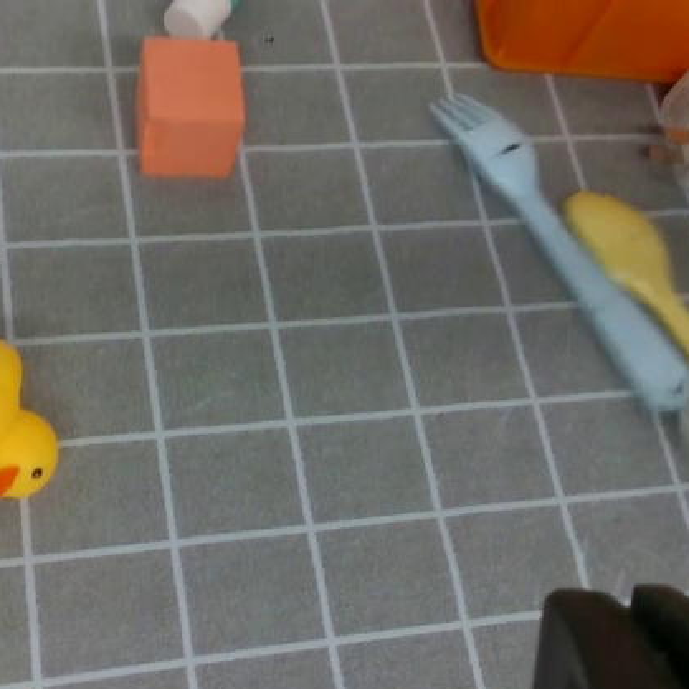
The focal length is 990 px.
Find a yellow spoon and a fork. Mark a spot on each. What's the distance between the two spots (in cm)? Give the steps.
Yellow spoon: at (622, 238), depth ≈ 41.6 cm
Fork: at (501, 156), depth ≈ 42.0 cm
Gap in the image plane ≈ 6.0 cm
Depth gap = 42.0 - 41.6 = 0.4 cm
Total distance = √(gap in the image plane² + depth gap²) = √(6.0² + 0.4²) = 6.0 cm
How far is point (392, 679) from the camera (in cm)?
34.3
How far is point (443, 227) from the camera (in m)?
0.414
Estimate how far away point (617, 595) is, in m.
0.369
